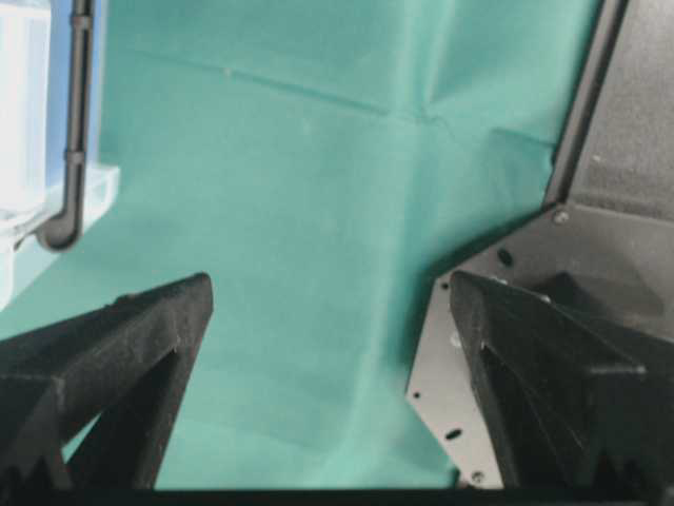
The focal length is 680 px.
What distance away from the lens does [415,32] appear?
0.370m

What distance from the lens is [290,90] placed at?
1.263ft

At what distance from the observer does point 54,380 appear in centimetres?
9.0

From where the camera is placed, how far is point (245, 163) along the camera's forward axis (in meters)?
0.403

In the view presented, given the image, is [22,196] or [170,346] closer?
[170,346]

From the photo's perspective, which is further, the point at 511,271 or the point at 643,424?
the point at 511,271

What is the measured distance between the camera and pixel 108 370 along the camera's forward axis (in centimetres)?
9.9

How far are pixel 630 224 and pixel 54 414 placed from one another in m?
0.373

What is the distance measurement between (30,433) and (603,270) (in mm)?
376

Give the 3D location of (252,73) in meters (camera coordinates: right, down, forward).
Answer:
(-0.045, -0.105, 0.383)

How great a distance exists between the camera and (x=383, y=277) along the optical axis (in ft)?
1.394

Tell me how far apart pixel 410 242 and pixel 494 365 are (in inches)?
11.28

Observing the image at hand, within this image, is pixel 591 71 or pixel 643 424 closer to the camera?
pixel 643 424

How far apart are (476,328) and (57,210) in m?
0.236

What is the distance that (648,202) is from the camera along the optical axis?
388 mm

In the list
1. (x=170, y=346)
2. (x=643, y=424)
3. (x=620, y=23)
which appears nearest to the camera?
(x=643, y=424)

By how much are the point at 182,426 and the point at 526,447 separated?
0.392 m

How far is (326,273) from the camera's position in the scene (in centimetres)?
42.6

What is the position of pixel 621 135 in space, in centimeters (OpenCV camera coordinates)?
(16.4, -7.1, 38.7)

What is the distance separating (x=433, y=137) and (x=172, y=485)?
0.309 m

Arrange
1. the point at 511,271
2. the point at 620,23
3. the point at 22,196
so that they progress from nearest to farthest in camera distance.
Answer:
the point at 22,196 → the point at 620,23 → the point at 511,271

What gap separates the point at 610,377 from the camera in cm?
8.9

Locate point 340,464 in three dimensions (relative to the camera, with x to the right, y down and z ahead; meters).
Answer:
(0.006, 0.142, 0.481)
